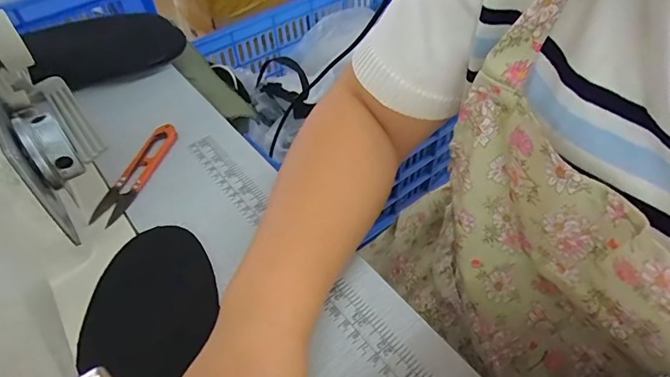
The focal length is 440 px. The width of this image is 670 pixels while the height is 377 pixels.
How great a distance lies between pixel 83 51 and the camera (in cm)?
45.1

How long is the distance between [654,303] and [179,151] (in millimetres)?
375

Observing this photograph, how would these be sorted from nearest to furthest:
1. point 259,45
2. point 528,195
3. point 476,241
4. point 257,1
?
1. point 528,195
2. point 476,241
3. point 259,45
4. point 257,1

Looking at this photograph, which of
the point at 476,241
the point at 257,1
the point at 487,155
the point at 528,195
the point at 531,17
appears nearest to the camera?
the point at 531,17

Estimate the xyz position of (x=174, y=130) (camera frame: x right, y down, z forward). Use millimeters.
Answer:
(-154, -55, 422)

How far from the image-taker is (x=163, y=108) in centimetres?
46.4

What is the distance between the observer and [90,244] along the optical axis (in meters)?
0.351

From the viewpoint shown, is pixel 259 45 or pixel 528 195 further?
pixel 259 45

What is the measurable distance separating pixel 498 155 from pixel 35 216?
0.260m

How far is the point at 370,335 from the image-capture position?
0.985ft

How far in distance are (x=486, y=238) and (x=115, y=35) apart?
1.431ft

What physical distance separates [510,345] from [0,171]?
0.333 metres

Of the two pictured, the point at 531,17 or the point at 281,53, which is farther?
the point at 281,53

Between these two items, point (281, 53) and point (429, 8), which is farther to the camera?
point (281, 53)

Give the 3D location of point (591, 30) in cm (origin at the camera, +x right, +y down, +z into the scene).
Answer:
(12.2, -7.5, 21.0)

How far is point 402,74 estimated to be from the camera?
30.3cm

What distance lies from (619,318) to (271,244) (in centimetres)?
21.2

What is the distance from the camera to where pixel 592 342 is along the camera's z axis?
0.977ft

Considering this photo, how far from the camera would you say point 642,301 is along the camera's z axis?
225mm

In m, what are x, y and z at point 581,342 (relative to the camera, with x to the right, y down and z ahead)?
(0.171, 0.107, 0.305)

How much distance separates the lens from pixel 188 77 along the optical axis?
517mm

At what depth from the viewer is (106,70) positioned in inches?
18.57

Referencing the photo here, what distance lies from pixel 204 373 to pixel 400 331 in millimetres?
133
